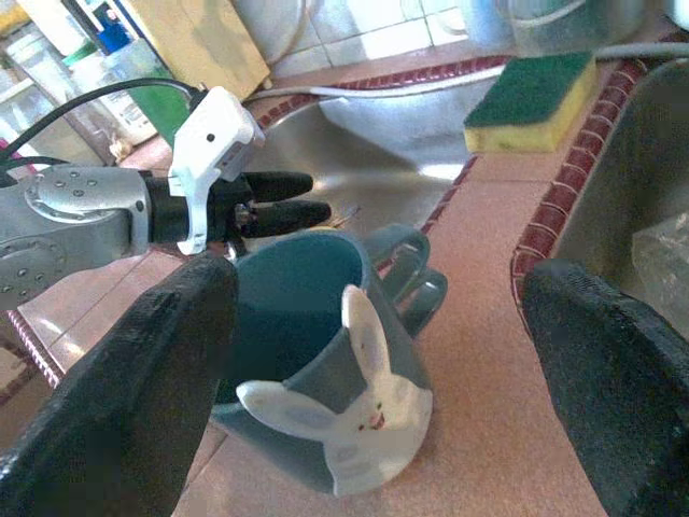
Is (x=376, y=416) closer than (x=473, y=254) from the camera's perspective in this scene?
Yes

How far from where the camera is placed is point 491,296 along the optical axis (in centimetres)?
23.6

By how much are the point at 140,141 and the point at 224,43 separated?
0.334 meters

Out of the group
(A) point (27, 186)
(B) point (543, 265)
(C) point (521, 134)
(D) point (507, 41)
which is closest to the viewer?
(B) point (543, 265)

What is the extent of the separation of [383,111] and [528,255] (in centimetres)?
37.9

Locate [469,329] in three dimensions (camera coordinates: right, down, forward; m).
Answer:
(0.066, 0.040, 0.227)

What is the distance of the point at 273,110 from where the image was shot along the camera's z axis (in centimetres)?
67.6

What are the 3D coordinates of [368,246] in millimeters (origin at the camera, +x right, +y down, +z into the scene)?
(10, -2, 169)

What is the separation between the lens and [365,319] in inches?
5.35

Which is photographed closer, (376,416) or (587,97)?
(376,416)

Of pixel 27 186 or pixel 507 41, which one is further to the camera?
pixel 507 41

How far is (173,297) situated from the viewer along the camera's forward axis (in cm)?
7.5

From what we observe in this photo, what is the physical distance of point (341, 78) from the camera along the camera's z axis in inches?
25.22

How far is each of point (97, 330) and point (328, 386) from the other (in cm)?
37.3

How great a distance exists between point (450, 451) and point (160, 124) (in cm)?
57.5

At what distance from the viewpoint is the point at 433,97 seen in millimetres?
508

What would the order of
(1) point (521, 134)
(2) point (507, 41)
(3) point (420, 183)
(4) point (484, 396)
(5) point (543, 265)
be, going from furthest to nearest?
(3) point (420, 183), (2) point (507, 41), (1) point (521, 134), (4) point (484, 396), (5) point (543, 265)

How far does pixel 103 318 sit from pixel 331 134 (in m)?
0.403

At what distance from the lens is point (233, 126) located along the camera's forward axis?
0.831 feet

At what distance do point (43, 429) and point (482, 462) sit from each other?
0.559ft

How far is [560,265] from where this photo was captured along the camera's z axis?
0.089 m

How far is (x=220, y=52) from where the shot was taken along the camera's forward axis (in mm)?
673

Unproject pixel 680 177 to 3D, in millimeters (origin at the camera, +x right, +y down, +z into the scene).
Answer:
(292, -65, 375)
